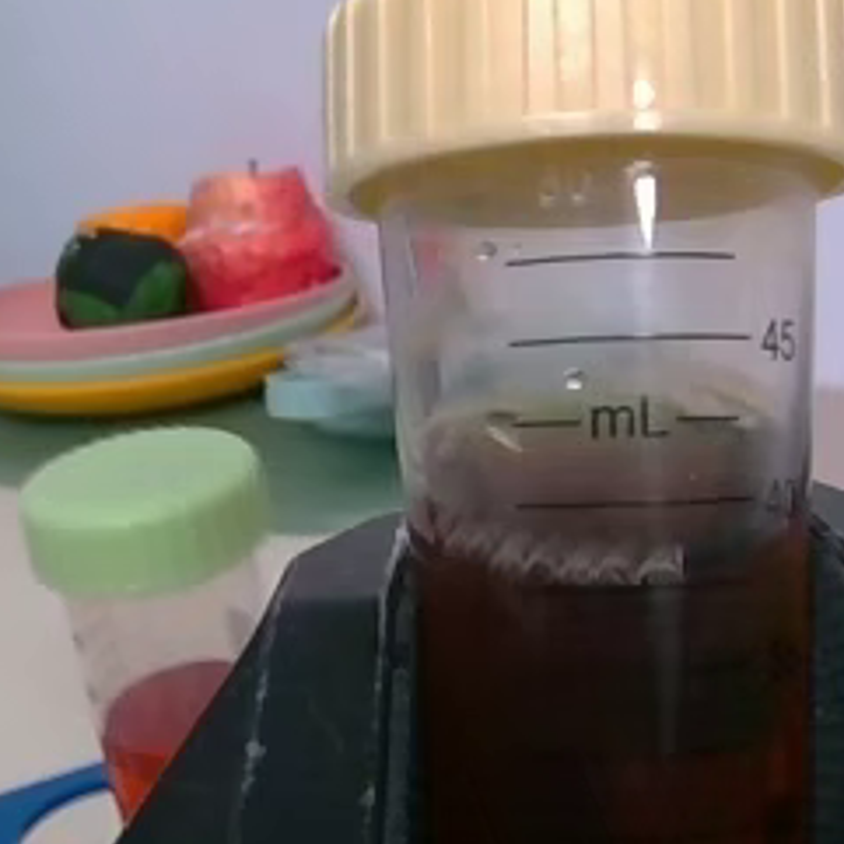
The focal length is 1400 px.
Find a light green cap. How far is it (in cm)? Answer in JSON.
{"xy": [141, 509], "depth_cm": 18.9}
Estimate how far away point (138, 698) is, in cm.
20.1
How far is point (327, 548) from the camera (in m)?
0.09
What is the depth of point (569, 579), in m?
0.08
